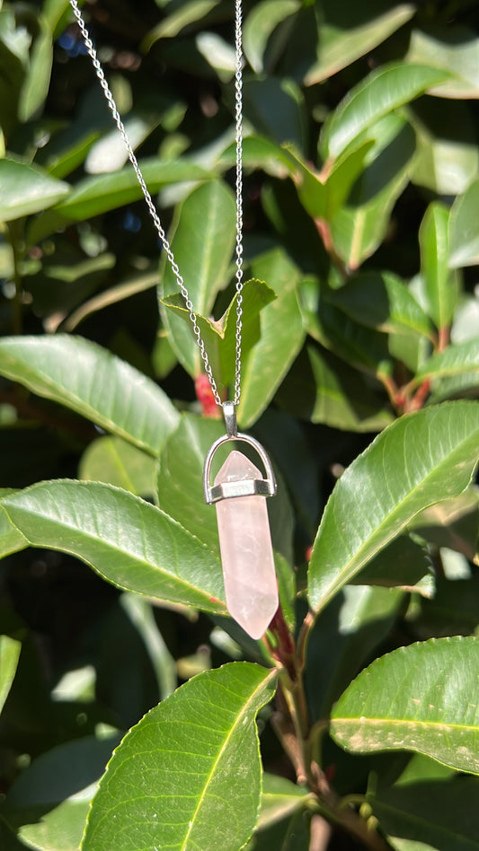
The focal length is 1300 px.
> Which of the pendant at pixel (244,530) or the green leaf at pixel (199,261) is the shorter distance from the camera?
The pendant
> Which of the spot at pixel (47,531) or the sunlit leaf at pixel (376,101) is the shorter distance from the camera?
The spot at pixel (47,531)
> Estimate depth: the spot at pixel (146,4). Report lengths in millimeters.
~360 mm
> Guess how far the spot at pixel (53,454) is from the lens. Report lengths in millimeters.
~341 mm
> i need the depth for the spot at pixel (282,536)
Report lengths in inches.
~10 in
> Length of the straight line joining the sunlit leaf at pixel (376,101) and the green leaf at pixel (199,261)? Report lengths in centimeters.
~5 cm
